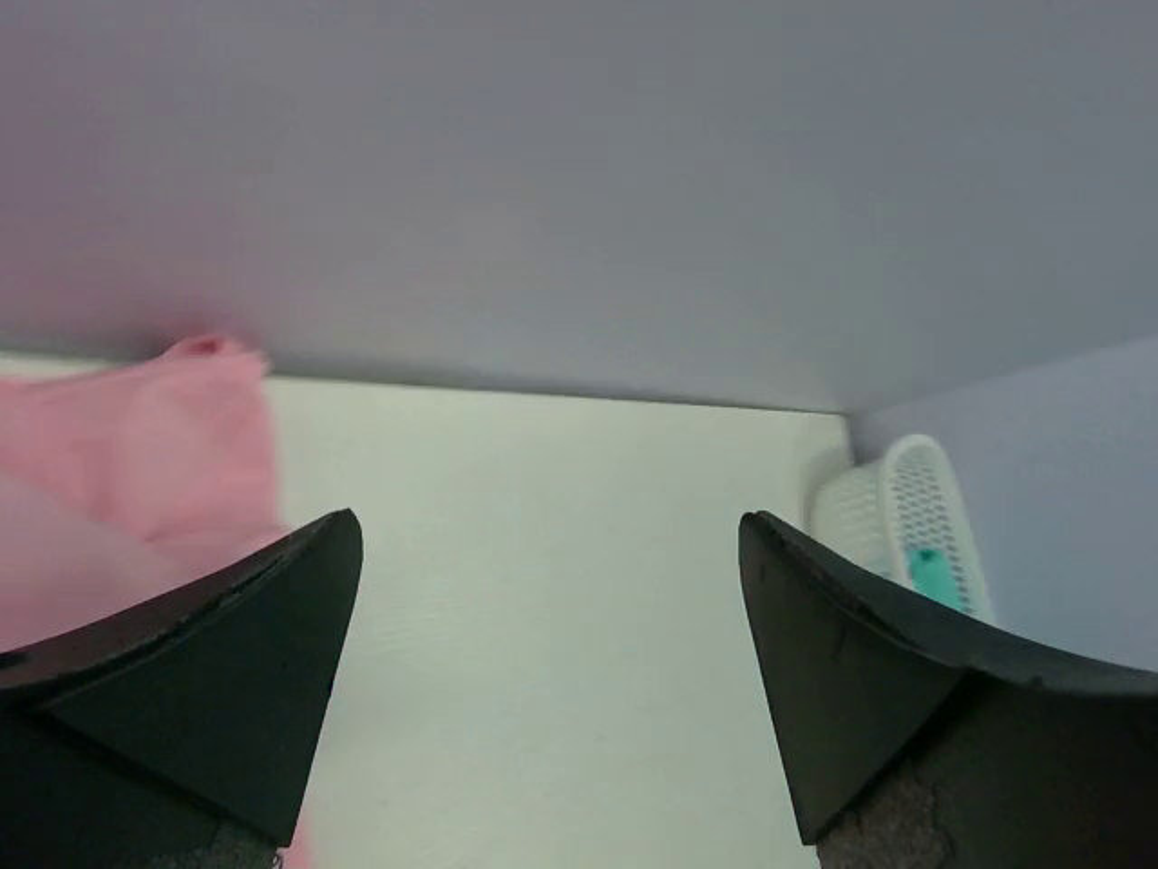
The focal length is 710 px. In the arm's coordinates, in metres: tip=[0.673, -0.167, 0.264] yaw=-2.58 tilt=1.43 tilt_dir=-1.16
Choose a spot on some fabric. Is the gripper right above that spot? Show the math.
Fabric: pixel (138, 469)
Where the gripper would land: (181, 654)
Gap right in the picture ≈ -0.038 m
Gap up in the picture ≈ 0.068 m
Picture right, in the arm's axes = (cos(yaw), sin(yaw)) = (cos(-2.58), sin(-2.58)) = (-0.846, -0.533)
Picture up, in the arm's axes = (-sin(yaw), cos(yaw)) = (0.533, -0.846)
Move = gap right × picture right + gap up × picture up = -0.038 × (-0.846, -0.533) + 0.068 × (0.533, -0.846) = (0.068, -0.037) m
Goal = tip + move = (0.673, -0.167) + (0.068, -0.037) = (0.741, -0.204) m
Length of the move = √(0.068² + (-0.037)²) = 0.077 m
Lined up (within 0.02 m)? 0.077 ≥ 0.02, so no
